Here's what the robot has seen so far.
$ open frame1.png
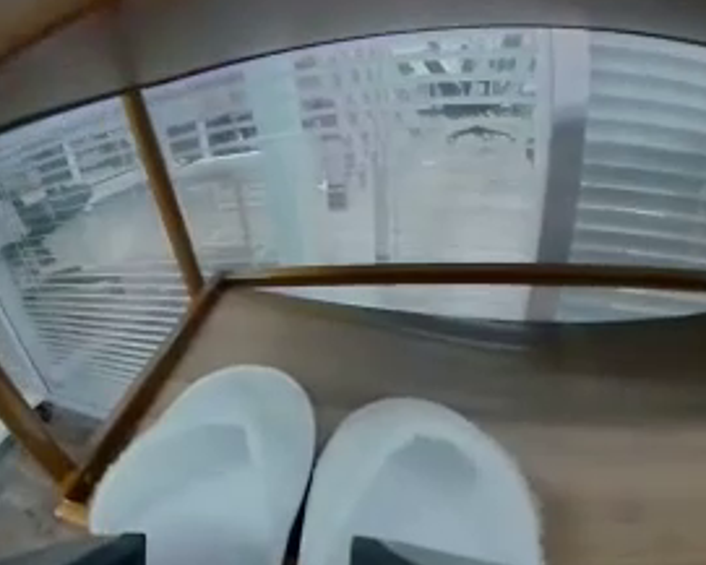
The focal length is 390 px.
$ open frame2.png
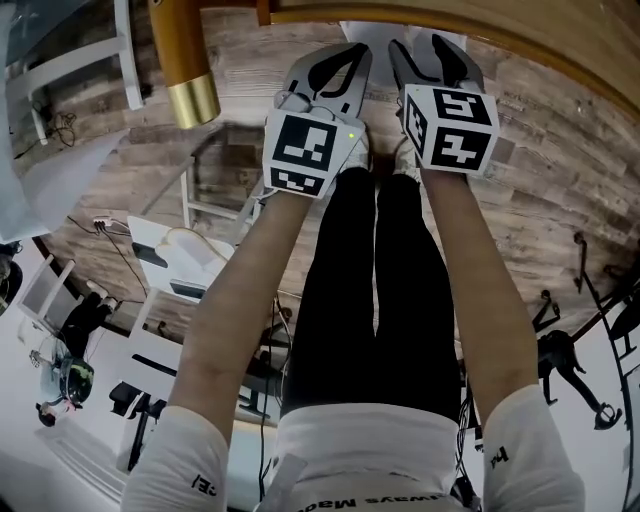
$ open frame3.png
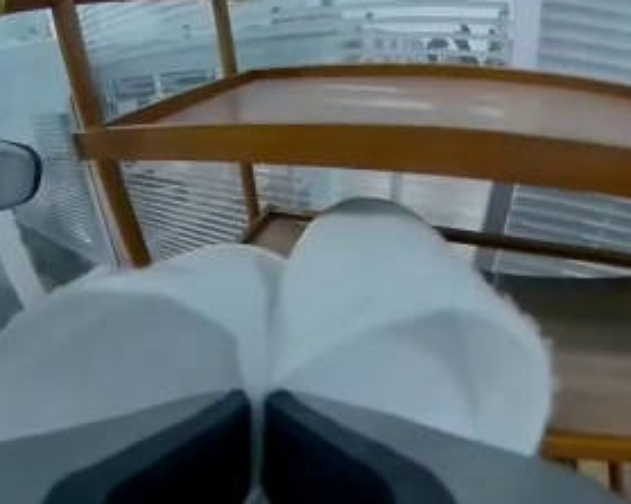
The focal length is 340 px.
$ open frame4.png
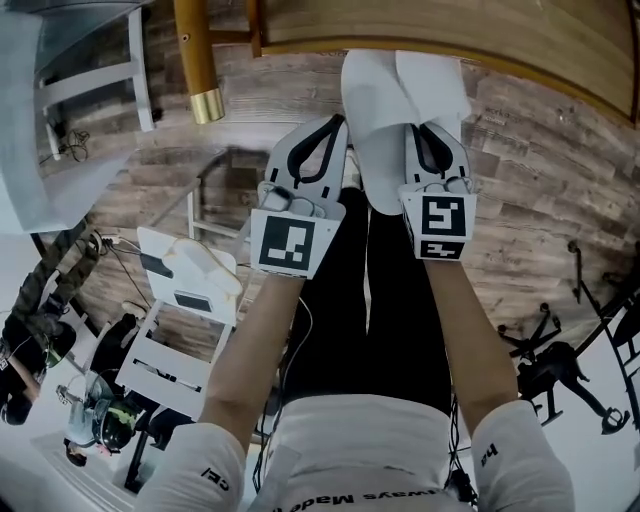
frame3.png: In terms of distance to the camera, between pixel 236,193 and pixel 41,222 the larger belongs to pixel 41,222.
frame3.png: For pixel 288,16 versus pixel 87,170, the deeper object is pixel 87,170.
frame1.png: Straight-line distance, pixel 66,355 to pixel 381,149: 827 millimeters.
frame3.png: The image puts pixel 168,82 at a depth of 653 millimeters.
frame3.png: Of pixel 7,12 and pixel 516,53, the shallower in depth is pixel 7,12.
